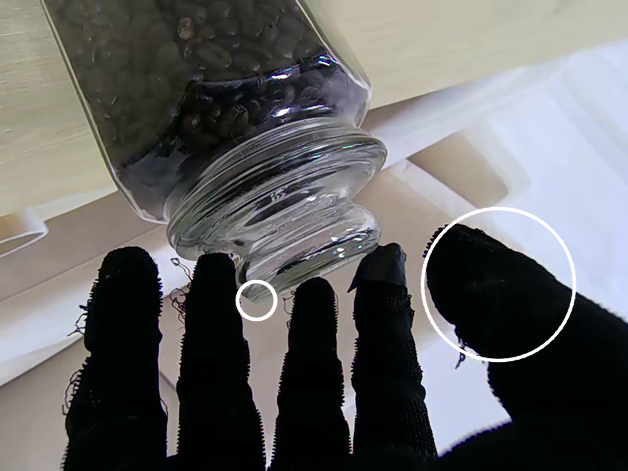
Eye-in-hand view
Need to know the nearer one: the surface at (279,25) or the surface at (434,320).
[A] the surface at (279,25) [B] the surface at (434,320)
[A]
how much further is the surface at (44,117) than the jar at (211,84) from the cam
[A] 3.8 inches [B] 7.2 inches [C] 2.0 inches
[A]
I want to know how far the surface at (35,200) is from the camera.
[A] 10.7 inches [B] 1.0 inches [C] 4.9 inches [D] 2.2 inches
[A]
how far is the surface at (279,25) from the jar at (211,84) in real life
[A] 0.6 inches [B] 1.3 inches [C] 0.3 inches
[B]
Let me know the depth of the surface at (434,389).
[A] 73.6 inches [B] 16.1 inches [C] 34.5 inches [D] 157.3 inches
[B]
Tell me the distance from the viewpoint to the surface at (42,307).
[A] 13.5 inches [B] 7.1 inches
[A]
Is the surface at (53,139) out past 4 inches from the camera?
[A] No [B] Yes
[B]
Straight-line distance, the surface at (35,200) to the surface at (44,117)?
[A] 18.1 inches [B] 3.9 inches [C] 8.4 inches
[B]
